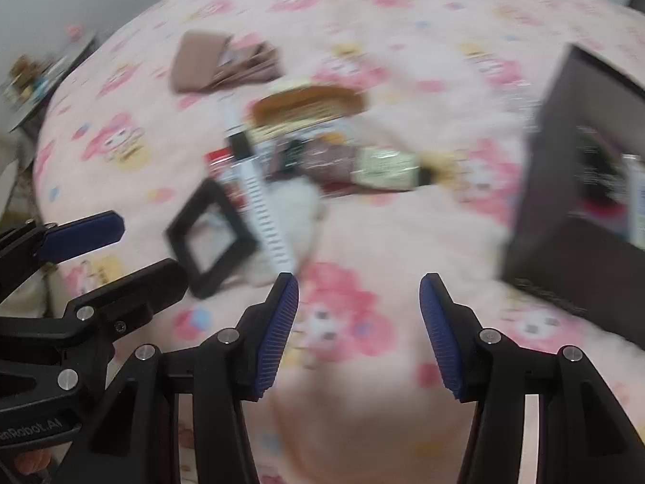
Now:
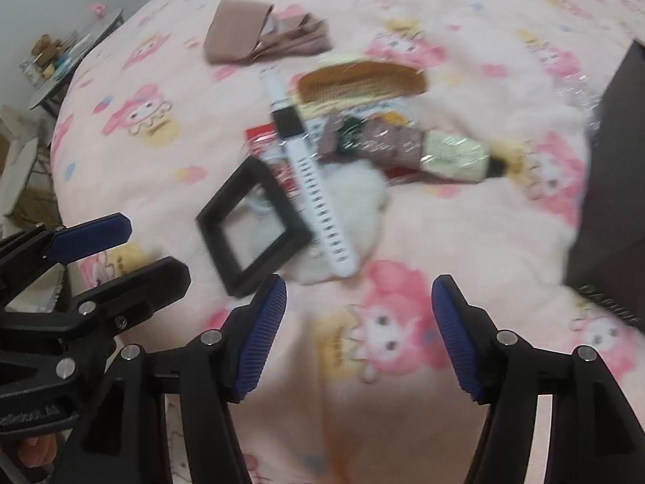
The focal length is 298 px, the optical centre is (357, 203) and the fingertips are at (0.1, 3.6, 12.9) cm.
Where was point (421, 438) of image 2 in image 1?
[361, 420]
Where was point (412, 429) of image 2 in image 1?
[351, 412]
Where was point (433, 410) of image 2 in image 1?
[371, 394]
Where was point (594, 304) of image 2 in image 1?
[531, 296]
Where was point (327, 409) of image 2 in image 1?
[276, 395]
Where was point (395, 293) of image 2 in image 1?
[332, 291]
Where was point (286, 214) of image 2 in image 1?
[237, 226]
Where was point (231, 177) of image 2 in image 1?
[191, 197]
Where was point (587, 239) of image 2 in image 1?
[518, 236]
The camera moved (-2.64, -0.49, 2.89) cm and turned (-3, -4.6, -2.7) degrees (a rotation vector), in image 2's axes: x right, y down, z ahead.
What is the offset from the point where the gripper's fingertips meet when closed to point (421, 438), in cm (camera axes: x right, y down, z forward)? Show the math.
Match in image 1: (361, 420)
Lens distortion: too large to triangulate
Depth: about 12.1 cm
Right of the camera: about 3.5 cm
Down from the camera: about 12.8 cm
Offset = (right, down, depth) - fingertips = (3.5, 12.8, 12.1) - (0.1, 3.6, 12.9) = (3.4, 9.2, -0.8) cm
Between the fingers? no
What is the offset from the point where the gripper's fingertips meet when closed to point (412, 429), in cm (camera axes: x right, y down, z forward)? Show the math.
Match in image 1: (351, 412)
Lens distortion: too large to triangulate
Depth: about 12.4 cm
Right of the camera: about 3.0 cm
Down from the camera: about 12.2 cm
Offset = (right, down, depth) - fingertips = (3.0, 12.2, 12.4) - (0.1, 3.6, 12.9) = (2.9, 8.6, -0.5) cm
Between the fingers? no
